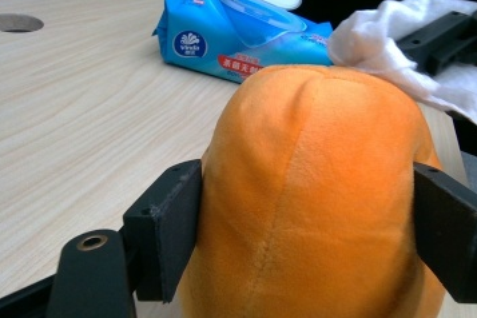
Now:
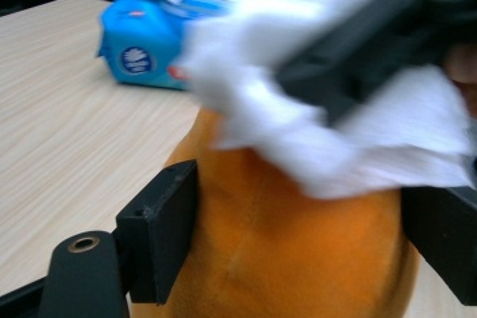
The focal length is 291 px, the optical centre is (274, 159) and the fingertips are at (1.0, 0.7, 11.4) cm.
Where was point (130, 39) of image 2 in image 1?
[188, 23]
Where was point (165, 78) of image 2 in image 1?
[213, 65]
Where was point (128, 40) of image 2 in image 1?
[187, 24]
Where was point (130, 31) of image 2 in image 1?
[190, 16]
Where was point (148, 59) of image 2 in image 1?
[200, 45]
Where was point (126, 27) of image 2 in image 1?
[187, 12]
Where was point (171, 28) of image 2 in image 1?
[229, 20]
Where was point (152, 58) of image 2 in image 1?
[205, 44]
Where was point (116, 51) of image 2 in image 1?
[173, 32]
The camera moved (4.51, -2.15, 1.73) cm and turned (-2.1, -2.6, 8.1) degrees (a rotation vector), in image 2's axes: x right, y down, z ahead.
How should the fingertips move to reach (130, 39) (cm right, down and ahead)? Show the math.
Match in image 1: (188, 23)
Lens distortion: small
Without the rotation = (188, 23) rotated by (2.1, 2.6, -8.1) degrees = (182, 25)
Parallax in x = 182 − 130 = 52 px
Pixels from centre = 182 − 274 = -92 px
Depth = (focal length × move right − pixels from centre × move ahead) / parallax = (291 × 4.51 − (-92) × 1.73) / 52 = (1312.41 − (-159.16)) / 52 = 1471.57 / 52 = 28.3 cm
Right of the camera ≈ -14.1 cm
Down from the camera ≈ -11.8 cm
Offset = (right, down, depth) − fingertips = (-14.1, -11.8, 28.3) − (1.0, 0.7, 11.4) = (-15.1, -12.5, 16.9) cm
Is that point where the fingertips would close? no
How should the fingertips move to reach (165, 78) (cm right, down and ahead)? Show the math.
Match in image 1: (213, 65)
Lens distortion: small
Without the rotation = (213, 65) rotated by (2.1, 2.6, -8.1) degrees = (213, 63)
Parallax in x = 213 − 165 = 48 px
Pixels from centre = 213 − 274 = -61 px
Depth = (focal length × move right − pixels from centre × move ahead) / parallax = (291 × 4.51 − (-61) × 1.73) / 48 = (1312.41 − (-105.53)) / 48 = 1417.94 / 48 = 29.5 cm
Right of the camera = (x − centre x) × depth / focal length = (165 − 274) × 29.5 / 291 = -11.0 cm
Down from the camera = (y − centre y) × depth / focal length = (78 − 159) × 29.5 / 291 = -8.2 cm
Offset = (right, down, depth) − fingertips = (-11.0, -8.2, 29.5) − (1.0, 0.7, 11.4) = (-12.0, -8.9, 18.1) cm
Is that point where the fingertips would close? no
